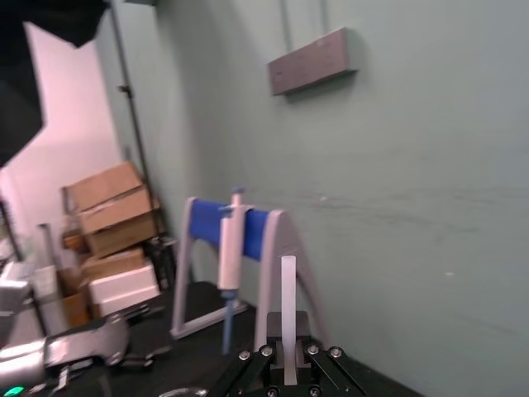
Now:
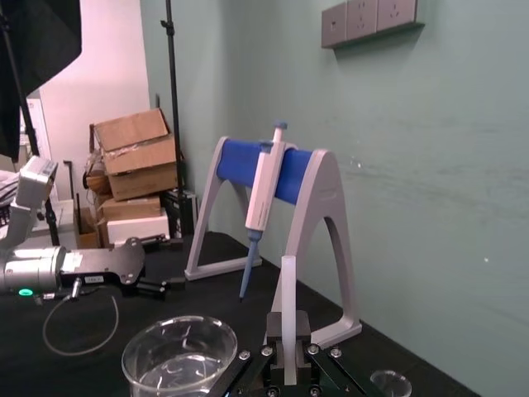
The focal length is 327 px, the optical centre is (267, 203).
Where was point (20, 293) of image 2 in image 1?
[9, 392]
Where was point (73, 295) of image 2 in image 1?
[63, 385]
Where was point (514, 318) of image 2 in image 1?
[482, 324]
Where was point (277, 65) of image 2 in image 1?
[235, 112]
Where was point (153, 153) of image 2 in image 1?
[128, 205]
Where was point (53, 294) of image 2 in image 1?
[43, 384]
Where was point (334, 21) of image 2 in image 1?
[279, 71]
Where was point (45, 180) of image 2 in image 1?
[24, 284]
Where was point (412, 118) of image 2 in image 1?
[362, 152]
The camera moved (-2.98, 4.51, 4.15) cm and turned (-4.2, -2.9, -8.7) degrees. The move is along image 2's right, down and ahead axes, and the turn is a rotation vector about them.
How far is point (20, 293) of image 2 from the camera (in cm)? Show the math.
Same point in image 1: (9, 392)
Lens distortion: small
Corrected for the turn = (9, 392) rotated by (4.2, 2.9, 8.7) degrees = (21, 319)
Shift in y = 319 - 293 = 26 px
Pixels from centre = 319 - 203 = 116 px
Depth = (focal length * move down - pixels from centre * move ahead) / shift = (327 * 4.51 - 116 * 4.15) / 26 = (1474.77 - 481.4) / 26 = 993.37 / 26 = 38.2 cm
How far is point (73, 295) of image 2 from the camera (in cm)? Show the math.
Same point in image 1: (63, 385)
Lens distortion: small
Corrected for the turn = (63, 385) rotated by (4.2, 2.9, 8.7) degrees = (70, 321)
Shift in y = 321 - 295 = 26 px
Pixels from centre = 321 - 203 = 118 px
Depth = (focal length * move down - pixels from centre * move ahead) / shift = (327 * 4.51 - 118 * 4.15) / 26 = (1474.77 - 489.7) / 26 = 985.07 / 26 = 37.9 cm
